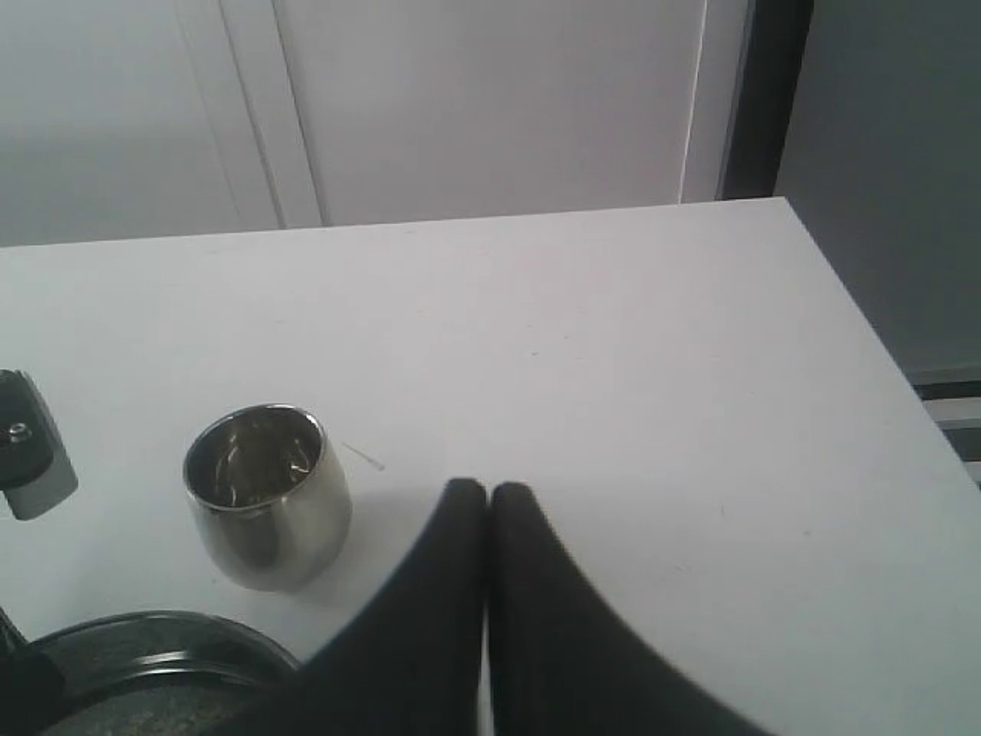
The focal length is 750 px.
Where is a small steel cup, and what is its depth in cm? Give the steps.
Position in the image: (264, 476)
Edges: (236, 413), (303, 581)
Apparent span = √((303 - 236)² + (581 - 413)²) = 181 px
True span ≈ 9.3 cm
Depth = focal length × true span / apparent span = 750 × 9.3 / 181 = 38.5 cm
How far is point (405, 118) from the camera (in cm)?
108.0
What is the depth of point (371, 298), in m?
0.610
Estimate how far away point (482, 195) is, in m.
1.142
